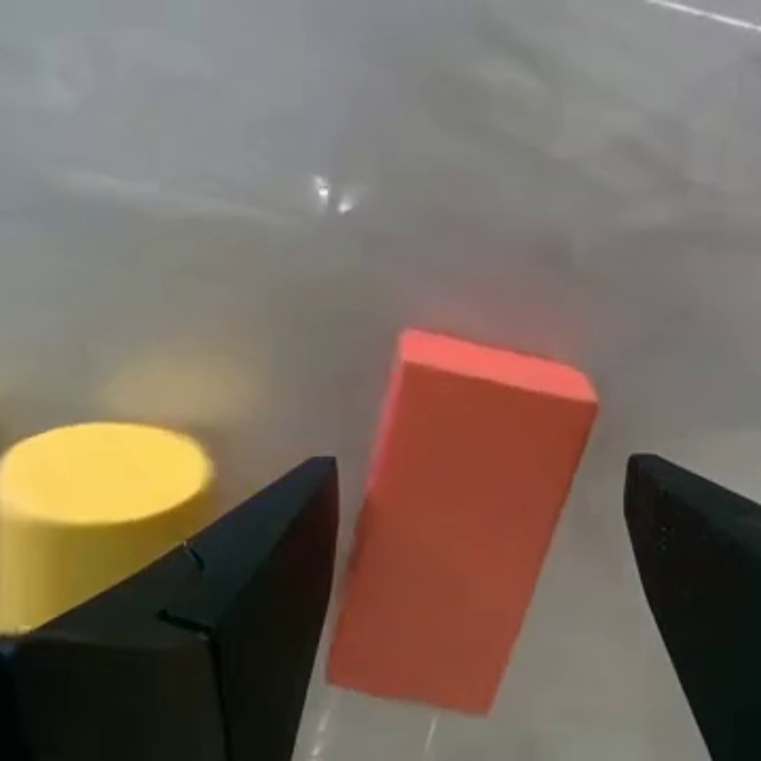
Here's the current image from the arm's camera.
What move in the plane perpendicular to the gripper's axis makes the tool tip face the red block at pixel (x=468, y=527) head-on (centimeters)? Left 0.5 cm, down 0.4 cm
